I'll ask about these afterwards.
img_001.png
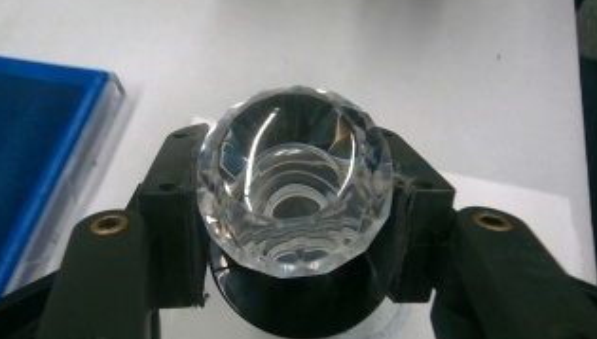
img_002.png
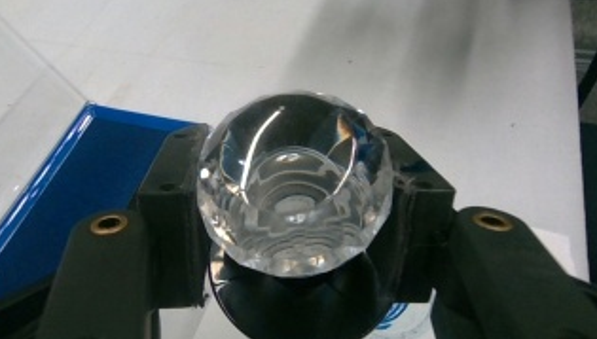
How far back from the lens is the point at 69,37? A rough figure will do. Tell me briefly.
It's roughly 31 centimeters from the lens.
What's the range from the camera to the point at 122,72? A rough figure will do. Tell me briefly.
Depth: 28 centimeters.
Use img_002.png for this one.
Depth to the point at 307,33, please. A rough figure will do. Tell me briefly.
About 30 centimeters.
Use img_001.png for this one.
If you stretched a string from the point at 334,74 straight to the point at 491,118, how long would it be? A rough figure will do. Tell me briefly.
I'd say 7 centimeters.
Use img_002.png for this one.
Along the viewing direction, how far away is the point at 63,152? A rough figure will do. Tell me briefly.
About 22 centimeters from the camera.
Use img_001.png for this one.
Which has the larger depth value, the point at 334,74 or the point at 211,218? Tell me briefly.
The point at 334,74 is further.
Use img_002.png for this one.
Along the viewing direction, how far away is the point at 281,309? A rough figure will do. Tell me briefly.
10 centimeters or so.
